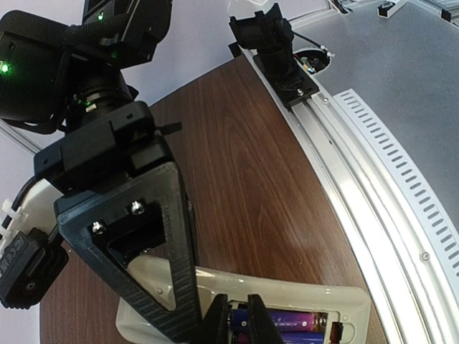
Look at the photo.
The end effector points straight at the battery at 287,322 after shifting 0.023 metres right and 0.013 metres down.
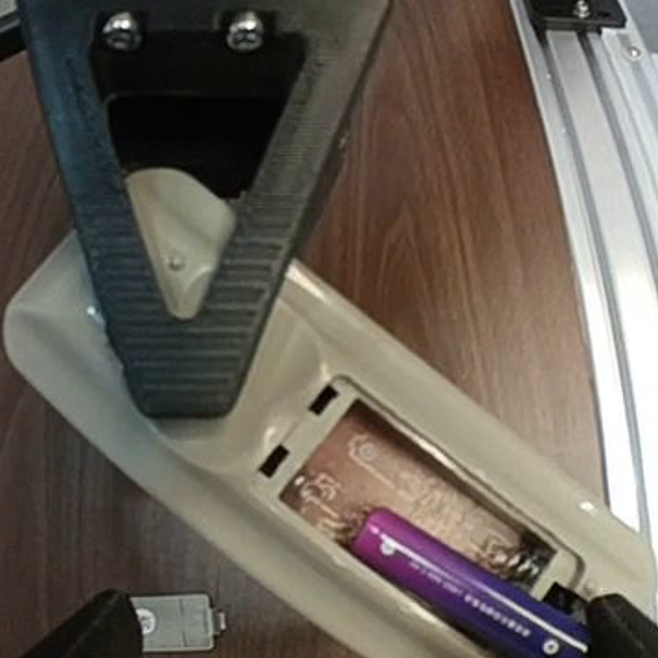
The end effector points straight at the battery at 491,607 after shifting 0.021 metres right and 0.006 metres up.
